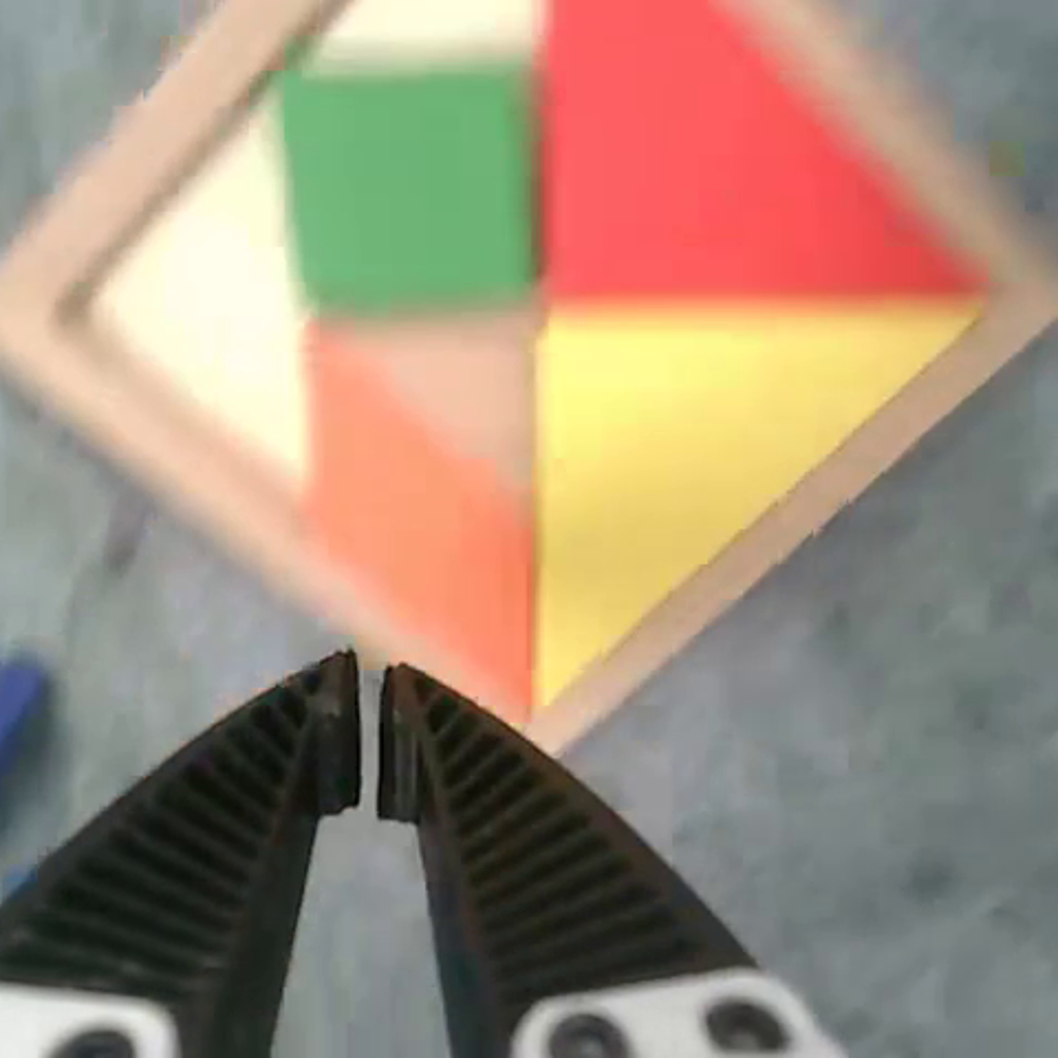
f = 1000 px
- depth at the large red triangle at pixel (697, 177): 14.6 centimetres
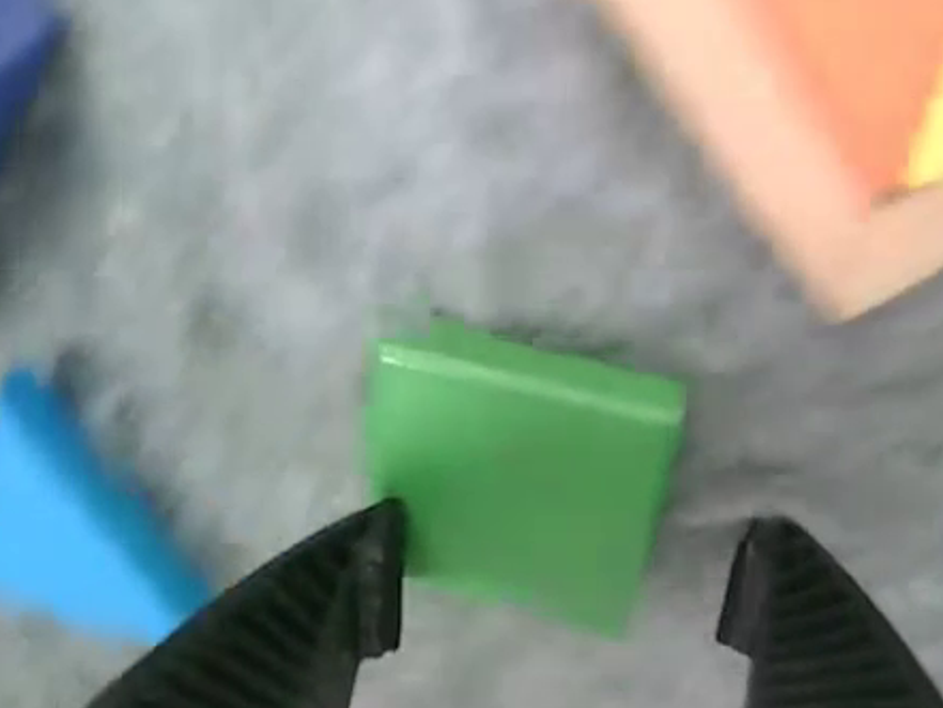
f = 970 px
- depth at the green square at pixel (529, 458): 11.0 centimetres
